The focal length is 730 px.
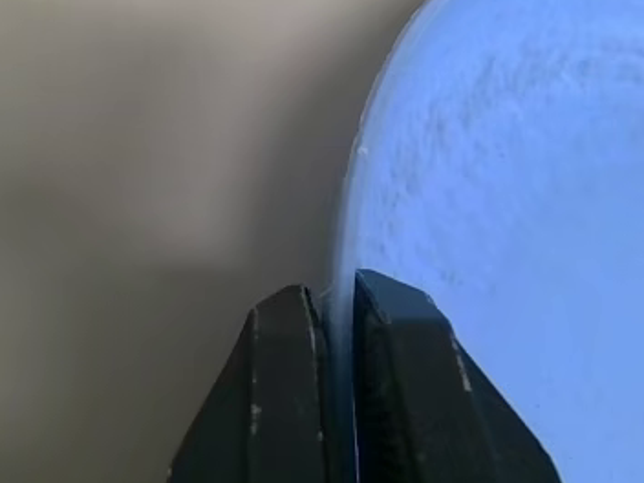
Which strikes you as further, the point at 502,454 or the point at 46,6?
the point at 46,6

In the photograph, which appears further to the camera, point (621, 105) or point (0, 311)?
point (621, 105)

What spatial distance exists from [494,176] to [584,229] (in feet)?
0.074

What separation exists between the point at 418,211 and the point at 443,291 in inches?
0.57

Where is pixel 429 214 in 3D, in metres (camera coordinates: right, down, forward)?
(0.018, -0.004, 0.127)

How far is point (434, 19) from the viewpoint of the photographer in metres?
0.125

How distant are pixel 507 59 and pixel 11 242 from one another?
0.099 meters

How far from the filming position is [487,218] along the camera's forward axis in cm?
13.4

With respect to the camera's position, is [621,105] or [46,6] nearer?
[46,6]

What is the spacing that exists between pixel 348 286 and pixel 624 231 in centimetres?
8.2

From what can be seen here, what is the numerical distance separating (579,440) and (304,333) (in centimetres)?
6.8

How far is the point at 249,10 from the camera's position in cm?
14.4

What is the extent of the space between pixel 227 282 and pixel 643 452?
77 mm

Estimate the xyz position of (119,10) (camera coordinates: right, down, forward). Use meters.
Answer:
(-0.037, -0.042, 0.131)

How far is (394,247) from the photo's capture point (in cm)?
12.1

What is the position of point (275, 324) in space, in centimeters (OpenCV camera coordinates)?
(-0.5, 0.9, 8.0)

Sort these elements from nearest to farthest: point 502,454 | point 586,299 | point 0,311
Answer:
point 502,454
point 0,311
point 586,299

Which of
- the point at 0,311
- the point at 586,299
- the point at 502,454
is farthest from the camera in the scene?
the point at 586,299

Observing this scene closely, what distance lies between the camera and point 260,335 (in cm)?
7.7

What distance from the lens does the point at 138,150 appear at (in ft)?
0.401

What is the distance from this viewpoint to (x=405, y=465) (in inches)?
2.53

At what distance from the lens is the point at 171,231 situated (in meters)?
0.118

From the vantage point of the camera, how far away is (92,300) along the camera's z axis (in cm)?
10.8
